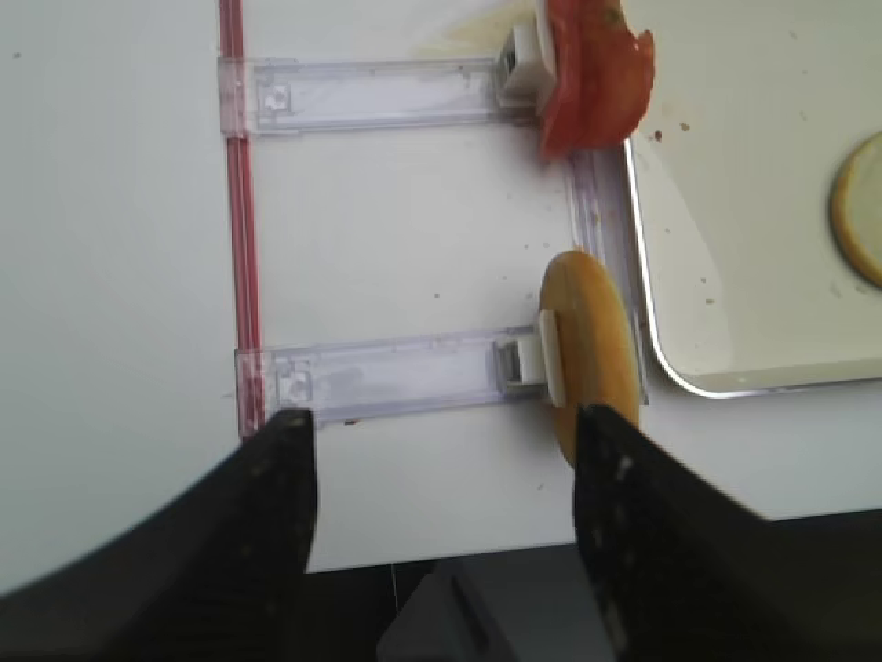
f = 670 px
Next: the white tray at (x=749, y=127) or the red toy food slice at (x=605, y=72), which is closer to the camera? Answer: red toy food slice
